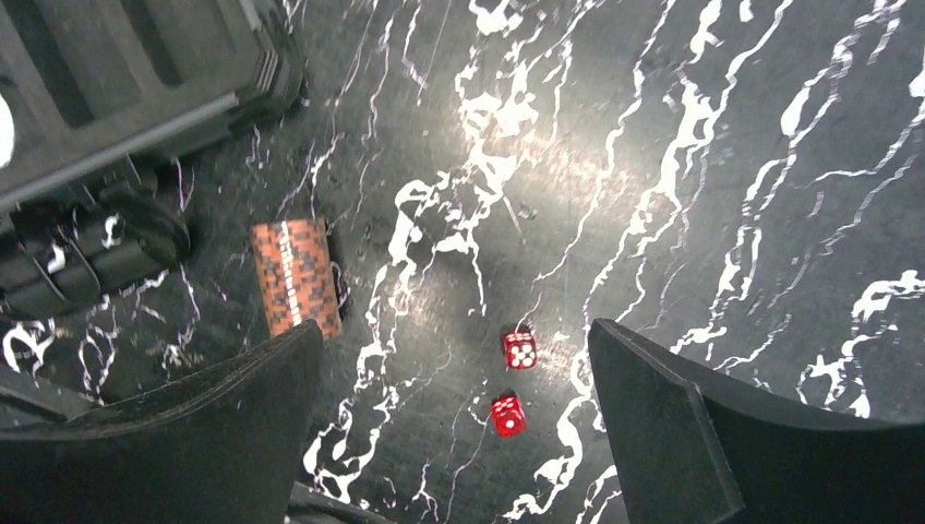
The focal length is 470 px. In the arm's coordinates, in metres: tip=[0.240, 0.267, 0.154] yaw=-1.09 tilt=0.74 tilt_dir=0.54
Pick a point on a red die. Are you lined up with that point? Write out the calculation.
Red die: at (508, 417)
Where the gripper would land if lowered straight down: (468, 266)
Offset right in the image ≈ 0.024 m
Offset up in the image ≈ -0.090 m
Image right, in the arm's axes = (cos(yaw), sin(yaw)) = (cos(-1.09), sin(-1.09)) = (0.462, -0.887)
Image up, in the arm's axes = (-sin(yaw), cos(yaw)) = (0.887, 0.462)
Move = offset right × image right + offset up × image up = 0.024 × (0.462, -0.887) + (-0.090) × (0.887, 0.462) = (-0.069, -0.063) m
New position = tip + move = (0.240, 0.267) + (-0.069, -0.063) = (0.171, 0.204) m
Distance to move = √((-0.069)² + (-0.063)²) = 0.093 m
Lined up (within 0.02 m)? 0.093 ≥ 0.02, so no
